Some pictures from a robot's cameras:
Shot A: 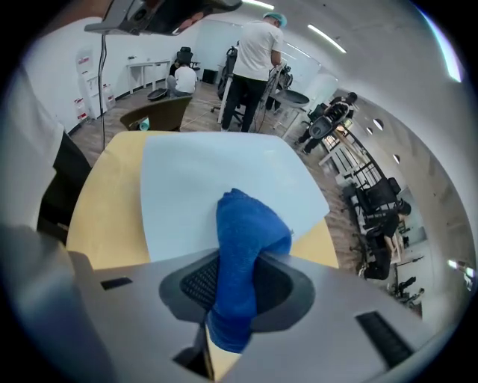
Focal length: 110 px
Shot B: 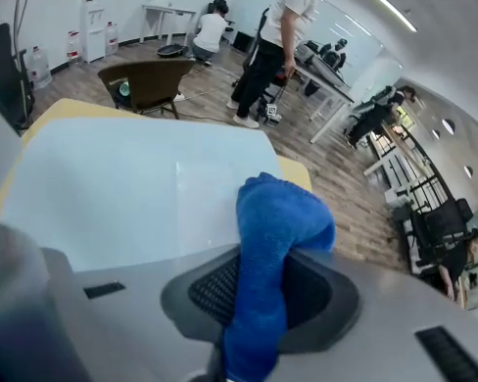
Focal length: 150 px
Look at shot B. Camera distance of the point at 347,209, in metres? 1.38 m.
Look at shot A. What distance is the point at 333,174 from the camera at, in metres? 2.38 m.
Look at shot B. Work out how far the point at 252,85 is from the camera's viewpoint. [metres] 1.20 m.
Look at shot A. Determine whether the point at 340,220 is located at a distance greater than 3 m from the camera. No.
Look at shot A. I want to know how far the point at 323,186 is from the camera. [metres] 1.85 m.
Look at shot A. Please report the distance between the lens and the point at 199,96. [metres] 2.14 m.
